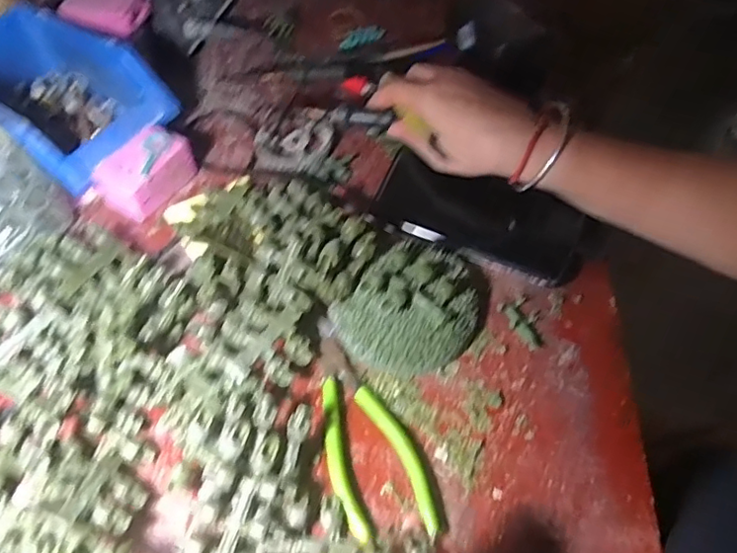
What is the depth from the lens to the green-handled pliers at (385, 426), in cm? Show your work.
Edge pixels: (321, 319), (433, 541)
Real span across the line of sight ≈ 16.2 cm
Span in pixels = √((433 − 321)² + (541 − 319)²) = 249 px
Focal length ≈ 570 px
Distance from the camera = focal length × real span ÷ span in pixels = 570 × 16.2 ÷ 249 = 37.1 cm
